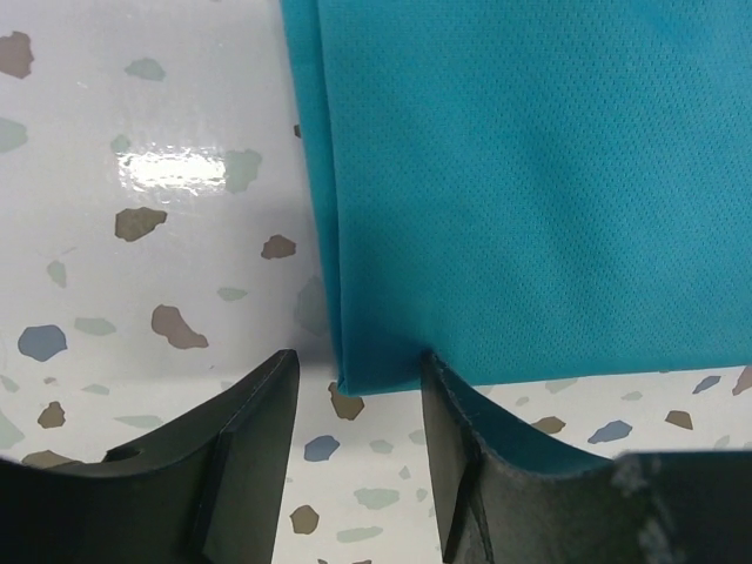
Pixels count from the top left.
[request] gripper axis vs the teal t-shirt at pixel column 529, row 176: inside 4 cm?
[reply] No.
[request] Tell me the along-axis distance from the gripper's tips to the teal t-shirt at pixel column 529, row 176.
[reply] 2.6 cm.
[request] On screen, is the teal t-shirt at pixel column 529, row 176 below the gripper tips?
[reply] No.
